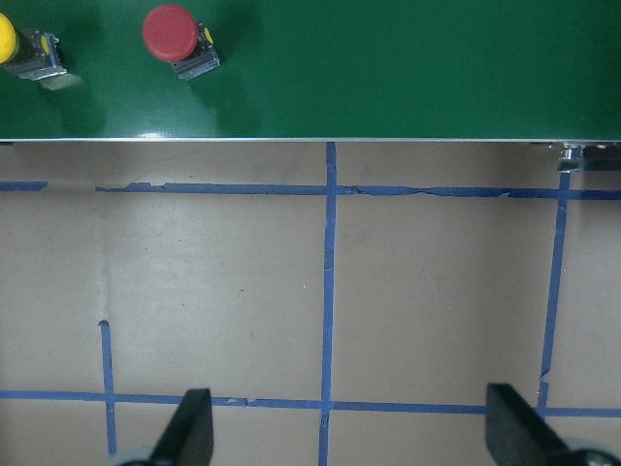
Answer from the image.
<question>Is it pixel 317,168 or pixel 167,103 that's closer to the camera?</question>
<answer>pixel 167,103</answer>
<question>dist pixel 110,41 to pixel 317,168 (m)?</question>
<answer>0.219</answer>
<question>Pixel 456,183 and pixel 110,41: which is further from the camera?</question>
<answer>pixel 456,183</answer>
